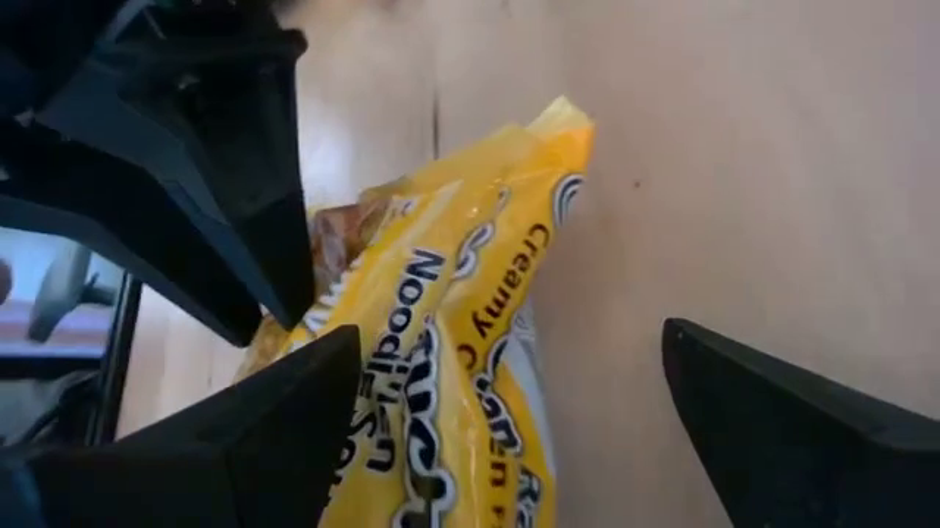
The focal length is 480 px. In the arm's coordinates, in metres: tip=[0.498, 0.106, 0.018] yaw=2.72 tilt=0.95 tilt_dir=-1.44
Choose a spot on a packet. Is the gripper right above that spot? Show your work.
Packet: pixel (445, 464)
Spot straight below the gripper: (514, 345)
Offset right in the image ≈ -0.005 m
Offset up in the image ≈ -0.025 m
Image right, in the arm's axes = (cos(yaw), sin(yaw)) = (cos(2.72), sin(2.72)) = (-0.912, 0.409)
Image up, in the arm's axes = (-sin(yaw), cos(yaw)) = (-0.409, -0.912)
Move = offset right · image right + offset up · image up = -0.005 · (-0.912, 0.409) + (-0.025) · (-0.409, -0.912) = (0.015, 0.021) m
Target = tip + move = (0.498, 0.106) + (0.015, 0.021) = (0.513, 0.127) m
Distance to move = √(0.015² + 0.021²) = 0.026 m
Lined up (within 0.02 m)? 0.026 ≥ 0.02, so no
